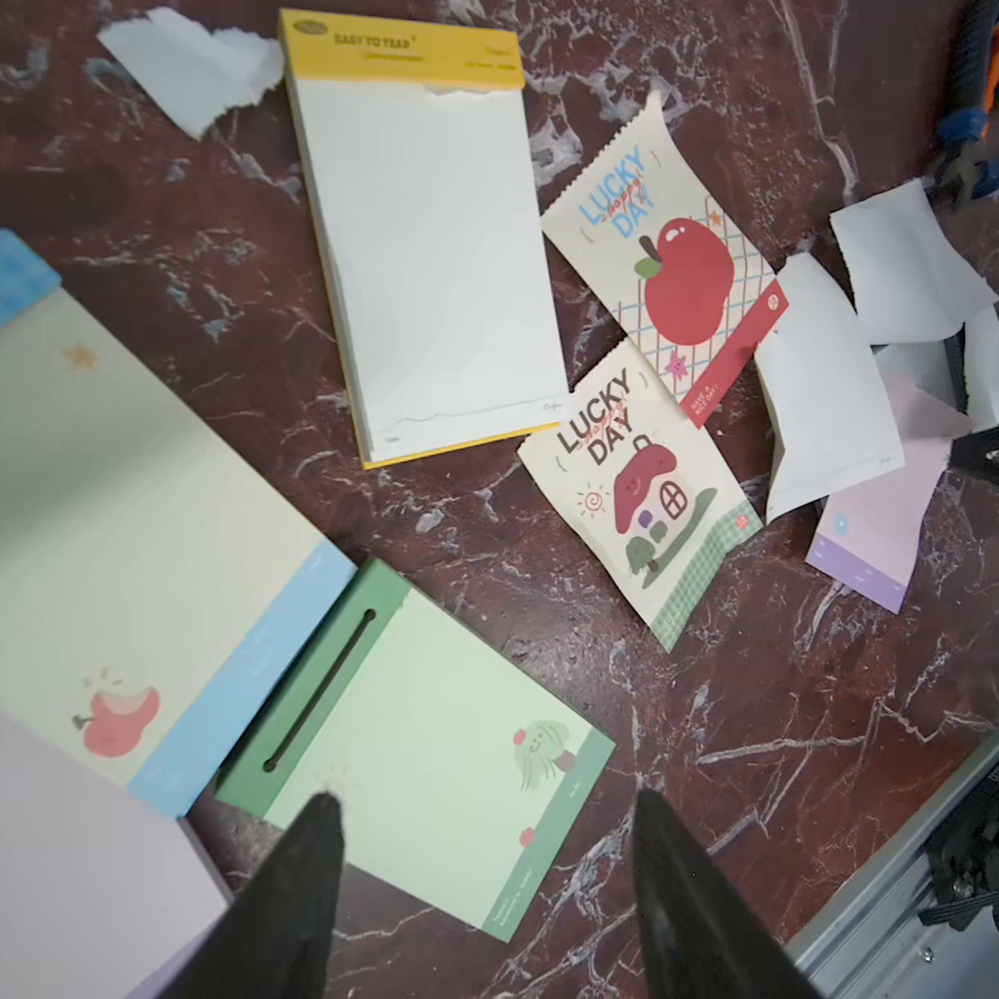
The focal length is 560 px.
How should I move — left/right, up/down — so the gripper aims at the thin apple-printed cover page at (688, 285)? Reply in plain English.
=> Correction is 3.9in to the right and 2.0in up.
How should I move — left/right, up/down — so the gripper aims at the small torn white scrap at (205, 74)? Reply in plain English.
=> Correction is 3.8in to the left and 4.8in up.
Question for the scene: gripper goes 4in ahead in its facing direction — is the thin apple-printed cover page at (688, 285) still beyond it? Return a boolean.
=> True
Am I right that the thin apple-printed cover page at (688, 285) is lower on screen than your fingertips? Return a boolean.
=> False.
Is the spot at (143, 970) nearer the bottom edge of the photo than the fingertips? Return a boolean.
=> True.
